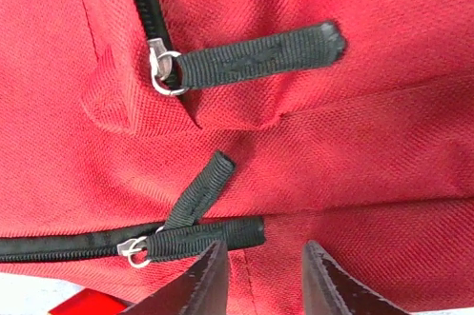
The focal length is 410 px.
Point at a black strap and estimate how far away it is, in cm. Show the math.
Pixel: (300, 49)
Edges: (182, 76), (345, 40)
Apparent size = √((345 - 182)² + (76 - 40)²) = 167 px
Real size ≈ 4.6 cm
Distance from the camera = focal length × real size / apparent size = 410 × 4.6 / 167 = 11.3 cm
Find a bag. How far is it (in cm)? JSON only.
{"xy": [433, 110], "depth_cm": 11.1}
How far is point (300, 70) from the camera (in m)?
0.114
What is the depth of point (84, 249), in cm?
16.0
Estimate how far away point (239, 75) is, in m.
0.114
